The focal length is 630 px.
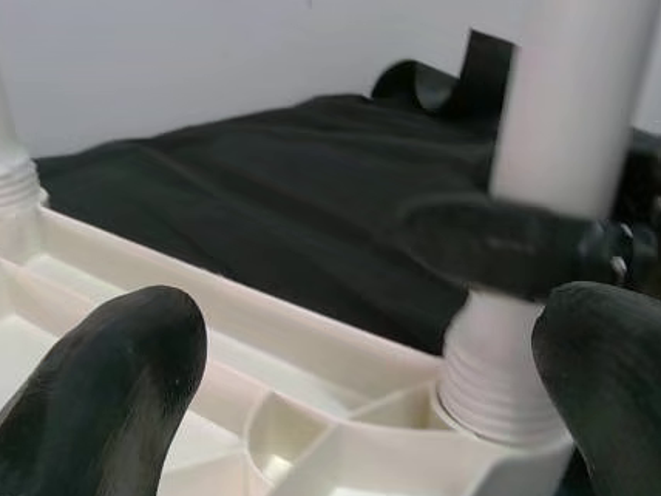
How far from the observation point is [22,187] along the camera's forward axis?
37.4 cm

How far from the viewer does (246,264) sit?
14.78 inches

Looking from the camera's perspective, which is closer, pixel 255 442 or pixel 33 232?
pixel 255 442

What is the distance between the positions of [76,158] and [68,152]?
0.043m

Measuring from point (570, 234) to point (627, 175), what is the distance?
0.118ft

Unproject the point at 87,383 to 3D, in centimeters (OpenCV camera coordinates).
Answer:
(-2.6, 1.5, 6.6)

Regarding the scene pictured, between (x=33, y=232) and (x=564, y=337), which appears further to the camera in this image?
(x=33, y=232)

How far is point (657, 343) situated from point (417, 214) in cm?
13.5

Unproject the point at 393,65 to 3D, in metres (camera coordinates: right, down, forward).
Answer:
(0.072, -0.210, 0.735)

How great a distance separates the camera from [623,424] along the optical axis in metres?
0.077

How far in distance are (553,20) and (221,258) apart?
24.8 centimetres

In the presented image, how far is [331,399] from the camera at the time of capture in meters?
0.270

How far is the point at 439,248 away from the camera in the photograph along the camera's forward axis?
0.202 meters

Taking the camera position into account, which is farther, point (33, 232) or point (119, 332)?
point (33, 232)

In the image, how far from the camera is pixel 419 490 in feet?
0.709

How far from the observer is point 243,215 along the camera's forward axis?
1.427 ft

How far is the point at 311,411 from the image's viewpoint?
22.6 centimetres

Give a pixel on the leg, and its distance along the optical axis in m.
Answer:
[573,64], 0.184 m
